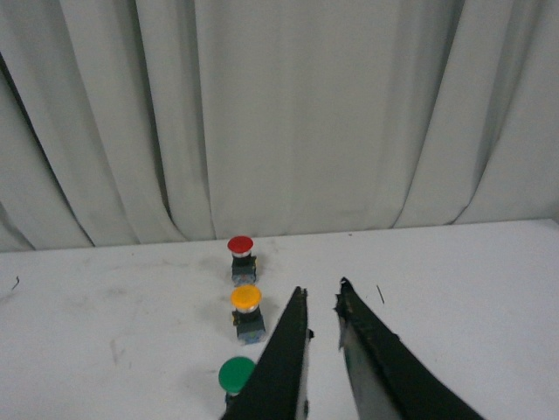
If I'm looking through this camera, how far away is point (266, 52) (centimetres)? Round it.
45 cm

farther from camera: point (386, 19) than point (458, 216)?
nope

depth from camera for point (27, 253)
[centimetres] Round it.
64 cm

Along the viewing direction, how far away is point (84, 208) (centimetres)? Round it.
58 cm

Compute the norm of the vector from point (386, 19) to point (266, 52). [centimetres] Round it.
16 cm

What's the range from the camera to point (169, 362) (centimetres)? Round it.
43 cm

